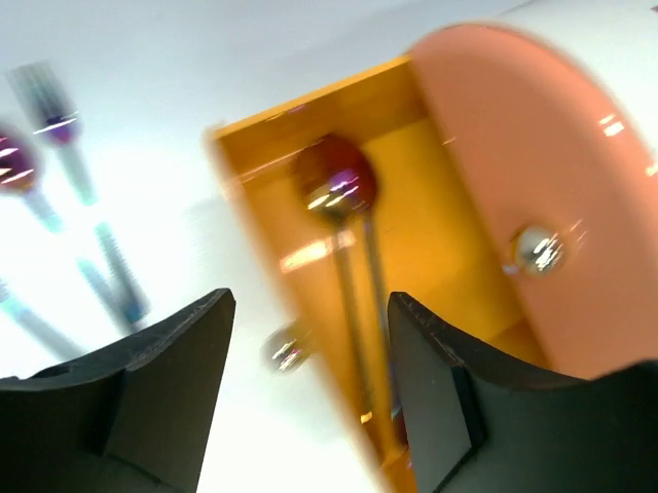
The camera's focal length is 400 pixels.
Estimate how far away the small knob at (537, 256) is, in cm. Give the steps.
Physical size ~ 2.1 cm
Edges: (537, 226), (537, 275)
Size in the image = 275 - 226 = 49 px
Depth = focal length * physical size / size in the image = 400 * 2.1 / 49 = 17.1 cm
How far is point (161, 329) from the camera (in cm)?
10.2
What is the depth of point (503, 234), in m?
0.18
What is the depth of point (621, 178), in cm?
12.9
